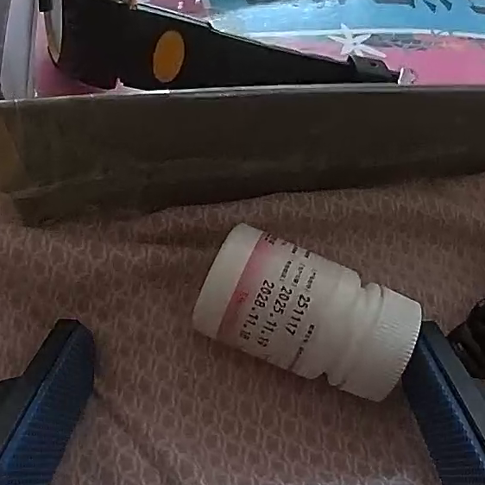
Someone named the side of the watch that the pill bottle at (305, 312) is on and got it right. Which side did they name, left or right?
(a) right
(b) left
a
In 'from the camera, the pill bottle at (305, 312) is on the ___ of the watch', which option is incorrect, left or right?
(a) right
(b) left
b
